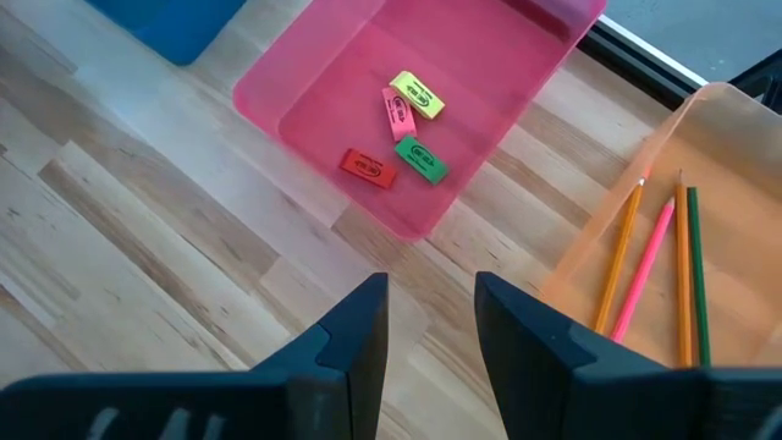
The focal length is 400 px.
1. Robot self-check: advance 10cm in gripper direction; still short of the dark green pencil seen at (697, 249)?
Yep.
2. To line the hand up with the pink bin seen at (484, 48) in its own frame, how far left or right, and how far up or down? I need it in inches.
Move the gripper 2.7in right and 3.1in up.
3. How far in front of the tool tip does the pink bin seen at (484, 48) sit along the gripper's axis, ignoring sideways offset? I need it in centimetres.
Around 30.8cm forward.
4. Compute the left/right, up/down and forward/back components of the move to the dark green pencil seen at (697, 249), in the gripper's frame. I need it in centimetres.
Move 24.0cm right, 8.2cm down and 20.5cm forward.
